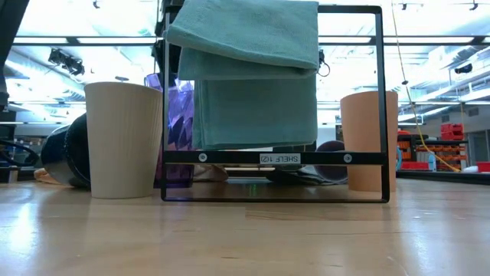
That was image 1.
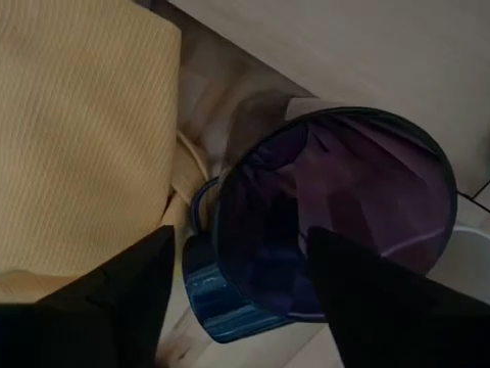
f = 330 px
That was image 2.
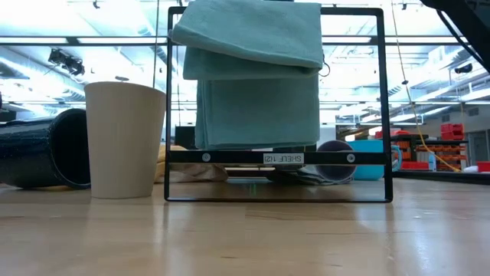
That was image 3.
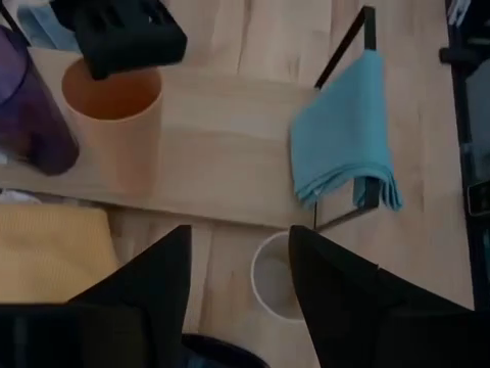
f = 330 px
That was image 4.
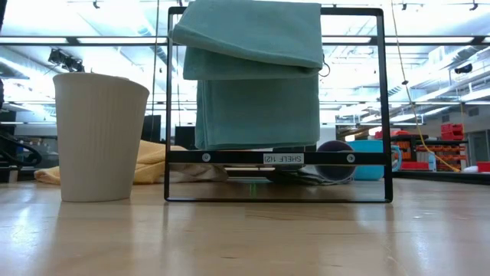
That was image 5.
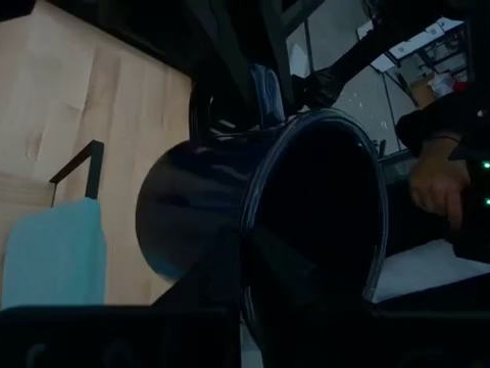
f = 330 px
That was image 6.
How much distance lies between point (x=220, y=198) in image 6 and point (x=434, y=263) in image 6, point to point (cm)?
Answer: Around 68.7 centimeters.
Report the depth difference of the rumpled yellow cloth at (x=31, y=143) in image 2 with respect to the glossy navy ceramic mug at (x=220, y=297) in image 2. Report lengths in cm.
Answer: Around -4.9 centimeters, I think.
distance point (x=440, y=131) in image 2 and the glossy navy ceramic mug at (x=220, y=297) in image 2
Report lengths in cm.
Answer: ~19.1 centimeters
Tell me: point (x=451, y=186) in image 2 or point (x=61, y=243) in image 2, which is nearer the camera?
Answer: The closer one is point (x=451, y=186) in image 2.
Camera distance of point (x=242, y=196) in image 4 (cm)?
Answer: Roughly 39.3 centimeters from the viewpoint.
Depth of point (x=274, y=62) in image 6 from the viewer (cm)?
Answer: Looks like 15.0 centimeters.
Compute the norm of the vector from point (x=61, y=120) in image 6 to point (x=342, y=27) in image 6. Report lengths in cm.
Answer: Somewhere around 457.5 centimeters.
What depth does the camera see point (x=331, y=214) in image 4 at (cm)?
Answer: Depth: 42.4 centimeters.
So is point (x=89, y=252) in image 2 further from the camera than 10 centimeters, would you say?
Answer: yes
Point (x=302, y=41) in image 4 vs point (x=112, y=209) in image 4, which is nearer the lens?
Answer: Looks like point (x=112, y=209) in image 4.
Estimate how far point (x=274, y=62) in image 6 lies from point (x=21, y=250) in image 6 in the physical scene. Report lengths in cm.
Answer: About 30.5 centimeters.
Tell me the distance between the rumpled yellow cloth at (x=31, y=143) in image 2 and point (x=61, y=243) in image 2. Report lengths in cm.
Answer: ~6.8 centimeters
